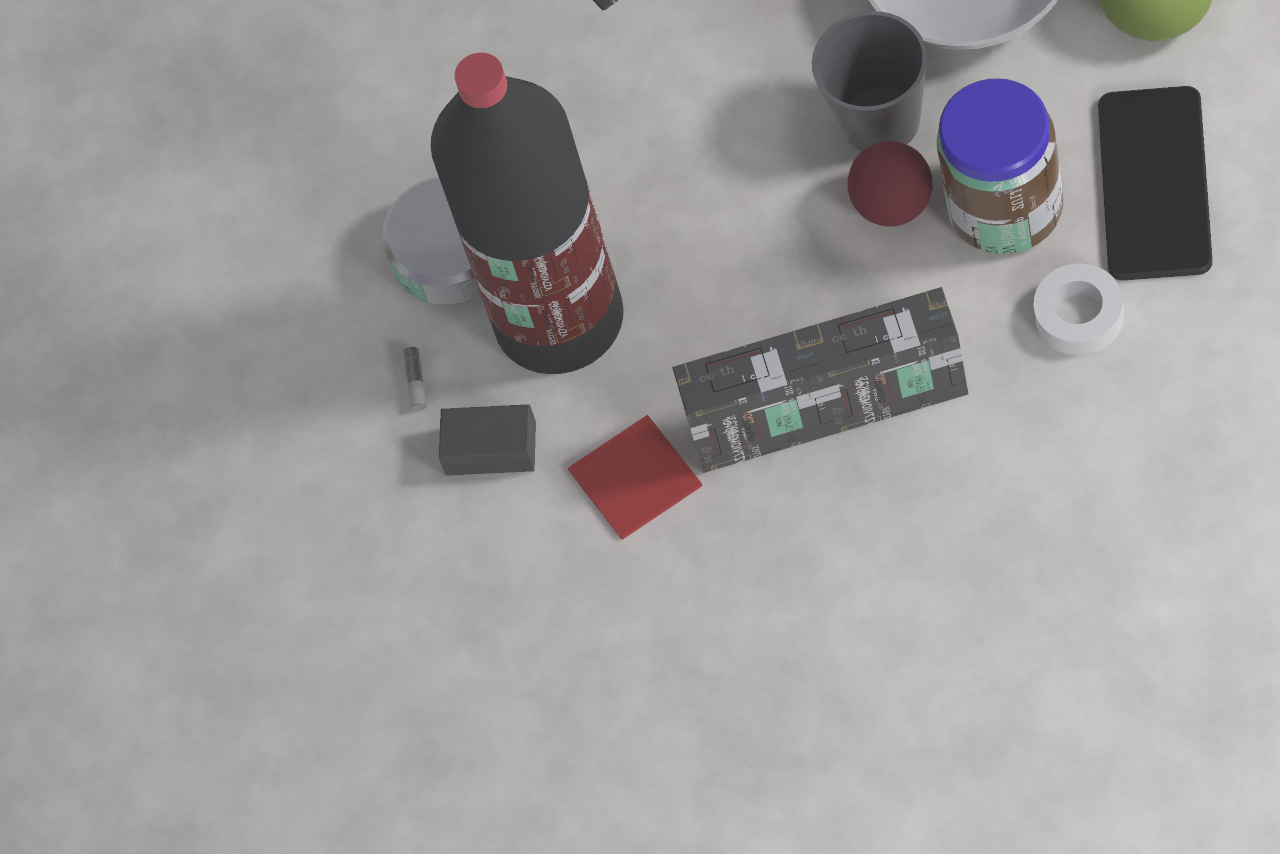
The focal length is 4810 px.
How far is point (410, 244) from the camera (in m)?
3.196
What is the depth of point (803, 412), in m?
3.089
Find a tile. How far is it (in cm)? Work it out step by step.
Pixel: (635, 477)
Endpoints: (595, 503), (675, 450)
Size in the image = sqrt((675 - 595)**2 + (503 - 450)**2) = 96 px
Physical size ~ 6.3 cm
Depth = focal length * physical size / size in the image = 4810 * 6.3 / 96 = 315.7 cm
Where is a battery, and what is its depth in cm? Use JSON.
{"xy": [414, 378], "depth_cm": 317.7}
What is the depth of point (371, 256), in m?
3.237
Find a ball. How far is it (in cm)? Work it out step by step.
Pixel: (889, 183)
Endpoints: (860, 214), (919, 154)
Size in the image = sqrt((919 - 860)**2 + (214 - 154)**2) = 84 px
Physical size ~ 5.5 cm
Depth = focal length * physical size / size in the image = 4810 * 5.5 / 84 = 314.9 cm
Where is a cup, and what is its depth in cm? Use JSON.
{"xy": [872, 77], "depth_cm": 322.8}
